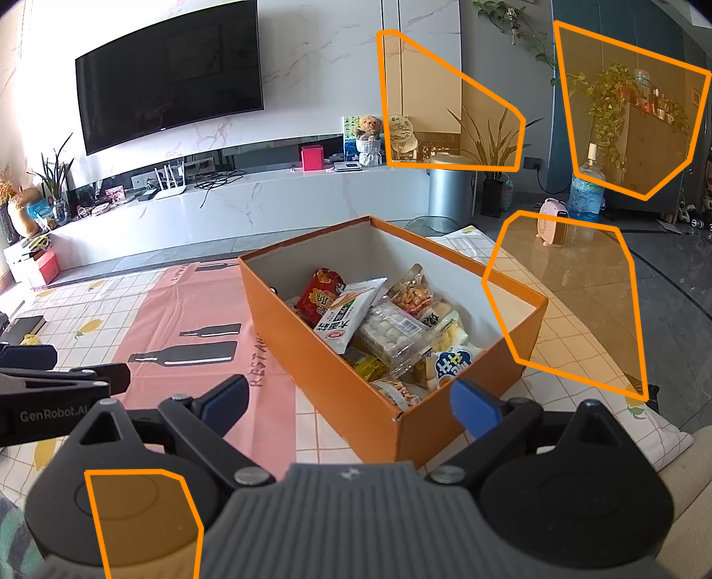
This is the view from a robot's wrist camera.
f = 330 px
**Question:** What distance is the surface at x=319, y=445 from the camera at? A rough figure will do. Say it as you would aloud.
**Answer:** thirty centimetres

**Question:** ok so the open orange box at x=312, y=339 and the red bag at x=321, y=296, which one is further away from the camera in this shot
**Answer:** the red bag

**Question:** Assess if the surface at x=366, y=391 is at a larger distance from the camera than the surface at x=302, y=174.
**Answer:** no

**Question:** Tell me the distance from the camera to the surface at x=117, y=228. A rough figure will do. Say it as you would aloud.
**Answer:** one hundred fifty-seven centimetres

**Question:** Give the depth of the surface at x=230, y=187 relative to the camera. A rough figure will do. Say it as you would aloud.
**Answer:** one hundred fifty-nine centimetres

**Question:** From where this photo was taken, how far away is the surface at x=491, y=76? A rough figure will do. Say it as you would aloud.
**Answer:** one hundred sixty-one centimetres

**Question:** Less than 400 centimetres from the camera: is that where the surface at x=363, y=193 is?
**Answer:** yes

